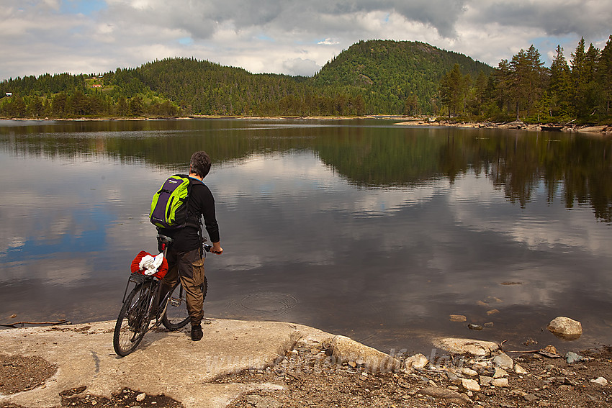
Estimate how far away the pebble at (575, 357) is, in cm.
737.9
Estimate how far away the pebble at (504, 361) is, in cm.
716.8
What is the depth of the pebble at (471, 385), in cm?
630.9
